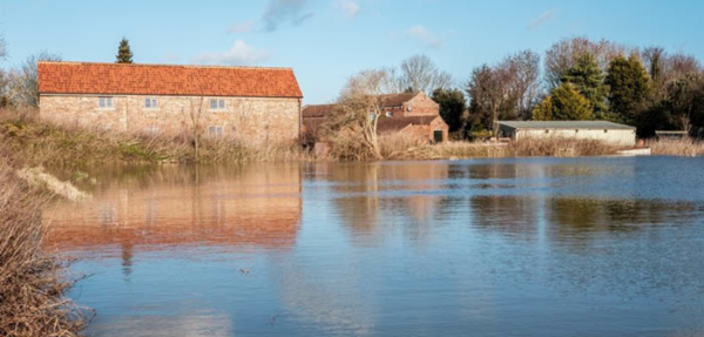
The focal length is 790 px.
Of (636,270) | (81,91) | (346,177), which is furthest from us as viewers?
(81,91)

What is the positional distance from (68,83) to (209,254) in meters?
44.0

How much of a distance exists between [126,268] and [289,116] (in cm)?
4609

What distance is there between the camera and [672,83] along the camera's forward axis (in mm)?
68250

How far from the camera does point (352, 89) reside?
183 ft

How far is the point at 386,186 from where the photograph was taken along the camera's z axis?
95.6 ft

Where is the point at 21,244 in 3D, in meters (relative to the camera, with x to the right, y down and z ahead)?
(-3.29, 0.76, 7.88)

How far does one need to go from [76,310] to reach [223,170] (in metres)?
31.8

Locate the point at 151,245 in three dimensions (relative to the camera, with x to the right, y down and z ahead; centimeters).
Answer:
(-365, 141, 1445)

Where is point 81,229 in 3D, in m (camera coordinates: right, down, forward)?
(-5.62, 1.27, 16.45)

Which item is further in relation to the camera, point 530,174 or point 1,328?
point 530,174

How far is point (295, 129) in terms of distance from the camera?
58219 mm

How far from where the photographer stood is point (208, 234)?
627 inches

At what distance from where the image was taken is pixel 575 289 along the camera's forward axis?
10.5 meters

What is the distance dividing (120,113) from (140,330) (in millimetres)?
47614

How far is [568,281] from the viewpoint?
36.0ft

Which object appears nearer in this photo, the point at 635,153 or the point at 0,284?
the point at 0,284

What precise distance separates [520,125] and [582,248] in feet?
177

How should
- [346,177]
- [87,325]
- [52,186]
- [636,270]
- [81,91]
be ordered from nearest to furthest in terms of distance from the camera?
[87,325] → [636,270] → [52,186] → [346,177] → [81,91]

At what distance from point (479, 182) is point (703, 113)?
40386mm

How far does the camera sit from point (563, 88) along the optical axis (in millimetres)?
74188

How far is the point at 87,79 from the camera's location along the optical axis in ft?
178

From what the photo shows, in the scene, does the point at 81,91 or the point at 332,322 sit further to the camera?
the point at 81,91
